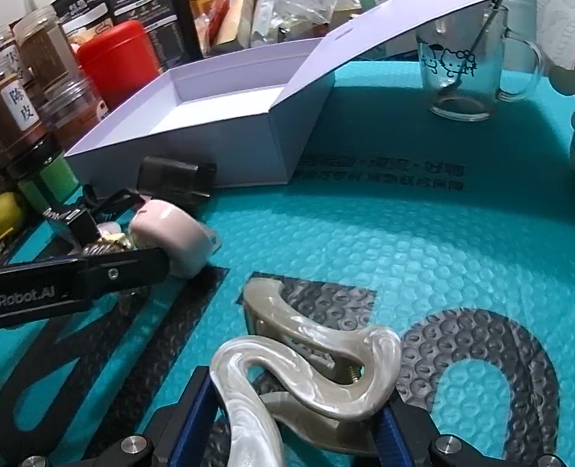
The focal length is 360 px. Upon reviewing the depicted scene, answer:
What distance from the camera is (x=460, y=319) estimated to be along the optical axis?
146mm

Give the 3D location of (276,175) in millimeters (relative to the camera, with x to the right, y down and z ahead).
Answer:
(-8, -42, 254)

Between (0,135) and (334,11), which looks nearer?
(0,135)

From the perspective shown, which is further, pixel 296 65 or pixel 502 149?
pixel 296 65

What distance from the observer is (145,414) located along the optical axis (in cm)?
14.5

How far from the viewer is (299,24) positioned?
1.617 ft

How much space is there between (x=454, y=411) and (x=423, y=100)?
0.985 feet

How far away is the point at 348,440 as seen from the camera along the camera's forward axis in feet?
0.33

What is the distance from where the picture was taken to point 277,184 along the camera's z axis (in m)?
0.26

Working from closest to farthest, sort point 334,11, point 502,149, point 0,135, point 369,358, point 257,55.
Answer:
point 369,358 → point 502,149 → point 0,135 → point 257,55 → point 334,11

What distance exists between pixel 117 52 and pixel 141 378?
398mm

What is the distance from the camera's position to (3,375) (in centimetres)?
18.1

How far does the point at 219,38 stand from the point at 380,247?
448 millimetres

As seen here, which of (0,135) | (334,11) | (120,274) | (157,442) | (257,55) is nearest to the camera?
(157,442)

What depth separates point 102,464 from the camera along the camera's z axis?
60 mm

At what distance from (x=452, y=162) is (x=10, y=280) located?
0.864 feet

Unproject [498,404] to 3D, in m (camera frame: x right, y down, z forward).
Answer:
(0.086, 0.066, 0.113)

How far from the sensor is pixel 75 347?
18.7 cm

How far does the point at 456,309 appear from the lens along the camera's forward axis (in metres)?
0.15

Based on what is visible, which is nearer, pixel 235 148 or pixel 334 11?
pixel 235 148

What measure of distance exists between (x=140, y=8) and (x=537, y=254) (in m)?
0.58

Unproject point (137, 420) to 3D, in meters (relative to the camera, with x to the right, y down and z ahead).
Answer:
(-0.073, 0.088, 0.143)

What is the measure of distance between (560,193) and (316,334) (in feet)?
0.66
